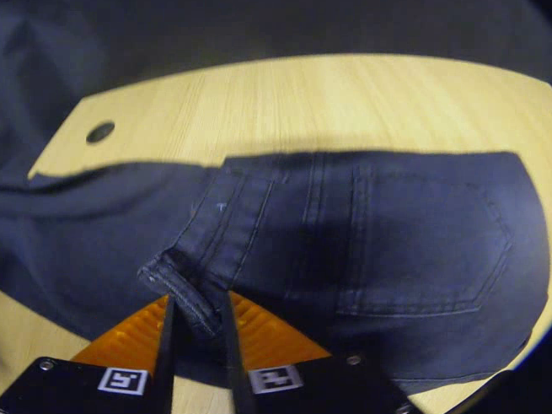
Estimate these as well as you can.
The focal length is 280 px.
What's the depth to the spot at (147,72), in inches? 11.9
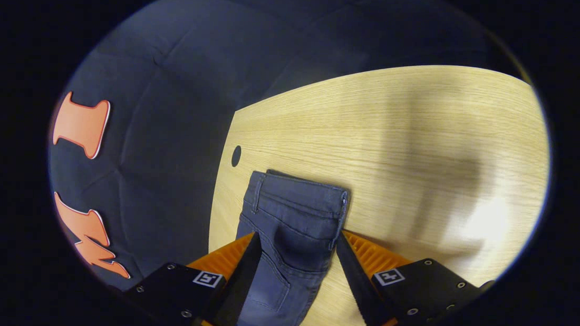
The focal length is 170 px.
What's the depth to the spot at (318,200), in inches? 6.2
